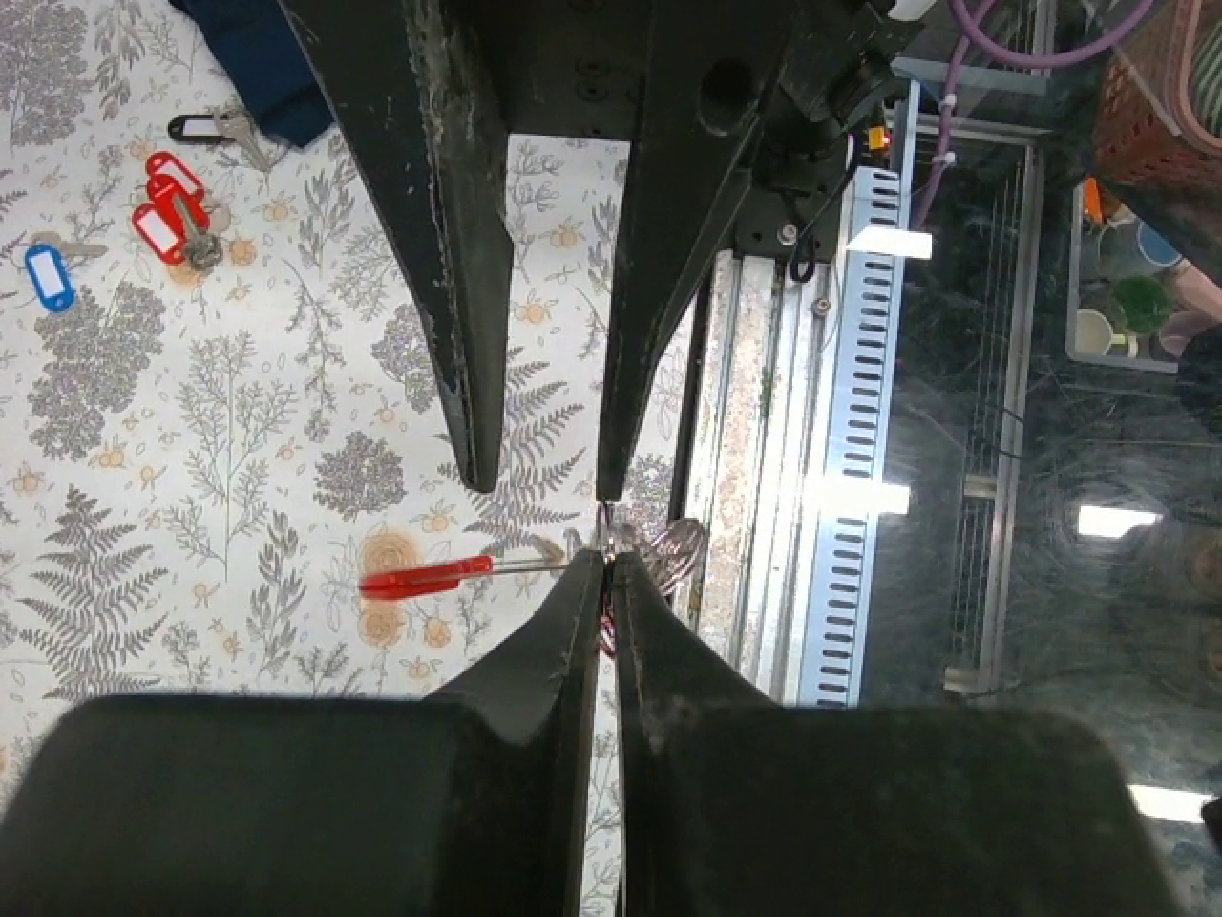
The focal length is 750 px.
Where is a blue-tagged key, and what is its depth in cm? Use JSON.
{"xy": [44, 262], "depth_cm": 50.8}
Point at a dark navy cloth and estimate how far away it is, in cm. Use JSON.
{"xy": [249, 33], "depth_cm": 50.1}
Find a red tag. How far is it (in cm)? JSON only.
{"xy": [163, 163], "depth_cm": 51.5}
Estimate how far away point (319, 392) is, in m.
0.504
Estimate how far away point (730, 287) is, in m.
0.511
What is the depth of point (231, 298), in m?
0.509
